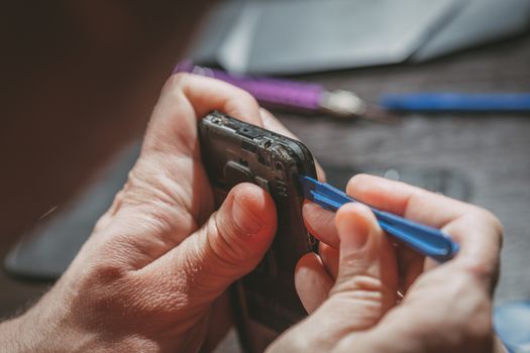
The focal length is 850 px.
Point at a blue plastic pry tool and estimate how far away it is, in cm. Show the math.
Pixel: (387, 222)
Edge pixels: (300, 182), (455, 252)
Size in pixels = √((455 - 300)² + (252 - 182)²) = 170 px
Physical size ≈ 6.3 cm
Depth = focal length × physical size / size in pixels = 850 × 6.3 / 170 = 31.5 cm
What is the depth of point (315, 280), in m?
0.357
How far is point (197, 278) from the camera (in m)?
0.385
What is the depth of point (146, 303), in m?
0.382
